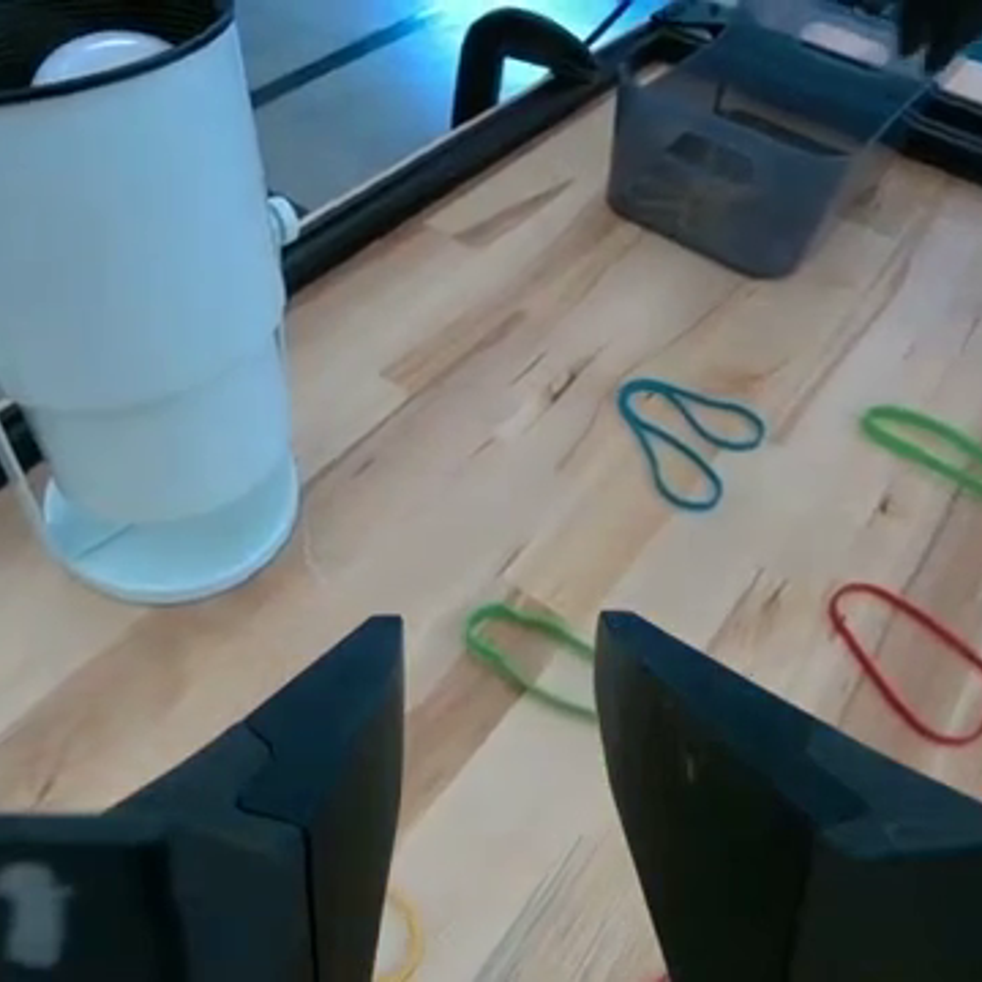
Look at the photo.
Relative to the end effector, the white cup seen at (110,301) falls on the left.
